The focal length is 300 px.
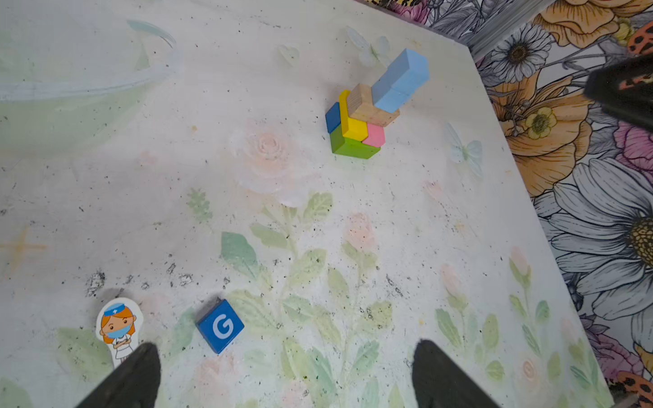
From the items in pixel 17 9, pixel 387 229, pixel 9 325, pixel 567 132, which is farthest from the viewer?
pixel 567 132

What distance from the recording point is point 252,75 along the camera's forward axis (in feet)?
1.253

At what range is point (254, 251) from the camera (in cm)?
31.0

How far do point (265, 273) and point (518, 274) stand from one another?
1.474 feet

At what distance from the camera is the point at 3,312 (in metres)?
0.192

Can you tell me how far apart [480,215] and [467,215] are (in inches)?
1.39

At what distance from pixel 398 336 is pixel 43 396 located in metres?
0.332

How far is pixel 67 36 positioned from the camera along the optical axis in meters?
0.270

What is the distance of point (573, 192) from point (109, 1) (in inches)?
33.37

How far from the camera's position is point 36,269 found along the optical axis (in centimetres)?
20.8

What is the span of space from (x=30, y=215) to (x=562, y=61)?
91.3 centimetres

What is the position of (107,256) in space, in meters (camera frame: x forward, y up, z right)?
(0.236, -0.041, -0.185)

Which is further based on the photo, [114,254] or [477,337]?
[477,337]

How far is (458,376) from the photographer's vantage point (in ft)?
0.275

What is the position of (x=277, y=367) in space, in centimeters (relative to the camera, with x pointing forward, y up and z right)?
(28.8, -14.3, -4.8)

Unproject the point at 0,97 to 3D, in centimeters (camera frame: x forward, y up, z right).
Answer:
(22.4, 8.6, -28.2)

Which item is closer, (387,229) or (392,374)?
(392,374)

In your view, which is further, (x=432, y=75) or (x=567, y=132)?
(x=567, y=132)

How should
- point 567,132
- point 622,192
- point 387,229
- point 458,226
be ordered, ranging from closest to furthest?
1. point 387,229
2. point 458,226
3. point 622,192
4. point 567,132

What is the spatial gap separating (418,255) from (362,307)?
0.404ft

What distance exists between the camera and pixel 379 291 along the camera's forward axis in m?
0.383

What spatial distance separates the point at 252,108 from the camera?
0.366 m

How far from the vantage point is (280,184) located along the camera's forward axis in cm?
35.3
